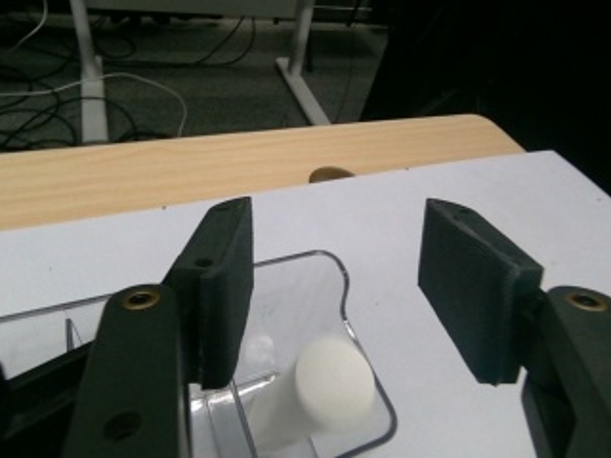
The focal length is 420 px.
(1) What's the 3D distance pixel (302, 294) to pixel (50, 170)?
(A) 254 millimetres (B) 514 millimetres
Solution: (A) 254 millimetres
(2) What is the distance between the camera and pixel (266, 75)?
(A) 1641 millimetres (B) 4412 millimetres (C) 1001 millimetres (D) 2691 millimetres
Solution: (A) 1641 millimetres
(3) Which is at less depth: pixel (302, 294) or pixel (50, 170)?
(A) pixel (302, 294) (B) pixel (50, 170)
Solution: (A) pixel (302, 294)
(4) camera to pixel (499, 413) distance pls
(A) 360 millimetres (B) 225 millimetres
Solution: (B) 225 millimetres
(5) How far is it from pixel (210, 105) over to pixel (275, 243)?
(A) 1281 millimetres (B) 2286 millimetres
Solution: (A) 1281 millimetres
(6) I'm wondering how far pixel (25, 52) is from pixel (266, 75).
(A) 840 millimetres (B) 7092 millimetres (C) 3484 millimetres (D) 1711 millimetres
Solution: (A) 840 millimetres
